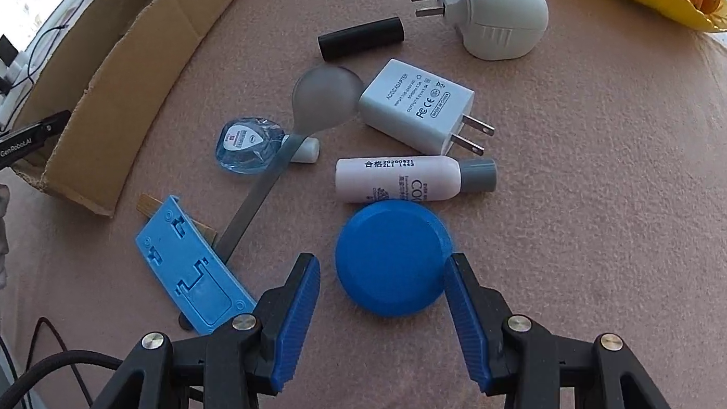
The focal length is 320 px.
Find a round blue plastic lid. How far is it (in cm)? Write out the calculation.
Pixel: (395, 247)
Endpoints: (378, 314), (405, 200)
Span in the image = √((405 - 378)² + (314 - 200)²) = 117 px
Actual span ≈ 4.9 cm
Distance from the camera = focal length · actual span / span in the image = 320 · 4.9 / 117 = 13.4 cm
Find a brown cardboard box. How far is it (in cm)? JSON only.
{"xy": [120, 60], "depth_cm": 13.9}
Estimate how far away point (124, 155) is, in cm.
16.3
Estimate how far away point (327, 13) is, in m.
0.21
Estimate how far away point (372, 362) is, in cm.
12.4
